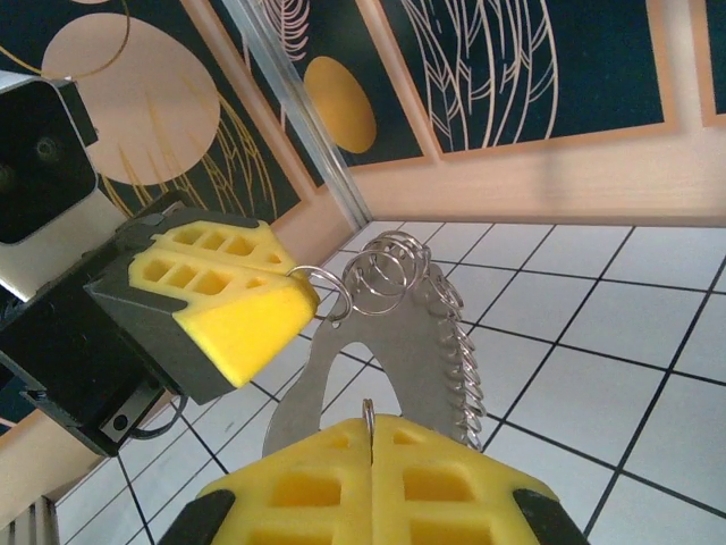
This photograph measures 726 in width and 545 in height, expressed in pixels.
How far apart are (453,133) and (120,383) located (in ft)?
1.954

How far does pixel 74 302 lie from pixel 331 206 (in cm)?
79.2

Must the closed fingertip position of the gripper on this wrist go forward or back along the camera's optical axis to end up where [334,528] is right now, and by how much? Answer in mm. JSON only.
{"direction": "back", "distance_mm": 37}

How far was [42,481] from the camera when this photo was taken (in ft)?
2.202

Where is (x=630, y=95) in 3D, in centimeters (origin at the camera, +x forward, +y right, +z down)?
(46.4, 28.0, -18.9)

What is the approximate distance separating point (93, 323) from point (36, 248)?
3.3cm

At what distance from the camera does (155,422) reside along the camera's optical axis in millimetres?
690

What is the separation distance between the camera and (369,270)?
16.3 cm

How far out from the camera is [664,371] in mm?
366

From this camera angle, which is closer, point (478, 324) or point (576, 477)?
point (576, 477)

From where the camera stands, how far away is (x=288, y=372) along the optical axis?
623mm

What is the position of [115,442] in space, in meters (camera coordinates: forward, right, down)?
(0.173, -0.097, 0.064)

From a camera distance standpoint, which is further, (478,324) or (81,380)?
(478,324)

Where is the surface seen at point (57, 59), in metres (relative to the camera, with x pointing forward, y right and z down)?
(0.633, -0.435, -0.310)

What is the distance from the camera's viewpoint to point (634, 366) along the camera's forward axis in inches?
15.07

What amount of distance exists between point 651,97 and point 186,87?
0.667 m

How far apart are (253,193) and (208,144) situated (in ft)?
0.375

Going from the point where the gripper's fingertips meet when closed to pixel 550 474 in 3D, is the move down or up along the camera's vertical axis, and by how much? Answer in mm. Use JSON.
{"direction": "down", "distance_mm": 118}

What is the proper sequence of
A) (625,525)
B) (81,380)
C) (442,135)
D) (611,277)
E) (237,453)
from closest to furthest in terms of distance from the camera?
(81,380), (625,525), (611,277), (237,453), (442,135)

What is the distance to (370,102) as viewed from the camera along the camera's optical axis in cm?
73.8

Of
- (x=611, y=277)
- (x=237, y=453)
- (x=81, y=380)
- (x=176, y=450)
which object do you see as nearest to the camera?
(x=81, y=380)

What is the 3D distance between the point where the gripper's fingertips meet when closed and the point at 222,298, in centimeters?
6.8

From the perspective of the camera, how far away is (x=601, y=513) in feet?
1.003

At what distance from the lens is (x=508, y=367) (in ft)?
1.473

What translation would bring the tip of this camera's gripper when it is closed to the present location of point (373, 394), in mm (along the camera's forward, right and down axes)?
(417, 11, 99)

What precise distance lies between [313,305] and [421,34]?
0.559 m

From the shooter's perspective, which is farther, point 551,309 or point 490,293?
point 490,293
